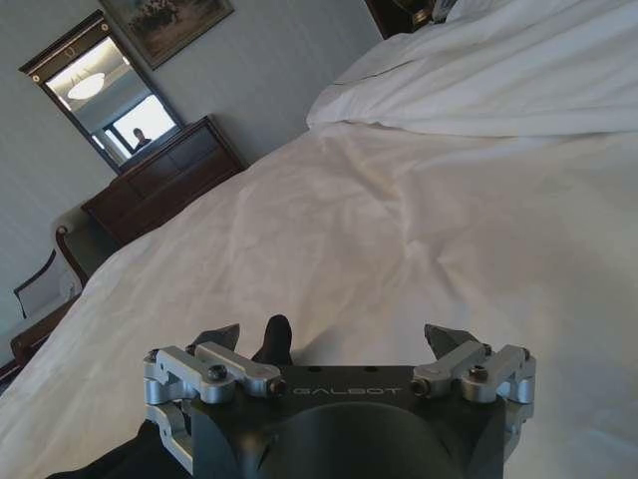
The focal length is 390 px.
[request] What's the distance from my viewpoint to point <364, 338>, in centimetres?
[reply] I'd say 32.4 centimetres.
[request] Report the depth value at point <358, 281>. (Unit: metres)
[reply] Maybe 0.422 metres.
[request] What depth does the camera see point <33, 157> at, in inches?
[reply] It's 123.2 inches away.
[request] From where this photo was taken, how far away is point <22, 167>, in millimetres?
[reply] Maybe 3138 millimetres.
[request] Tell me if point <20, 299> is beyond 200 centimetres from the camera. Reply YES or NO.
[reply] YES
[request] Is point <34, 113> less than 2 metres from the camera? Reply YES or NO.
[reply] NO
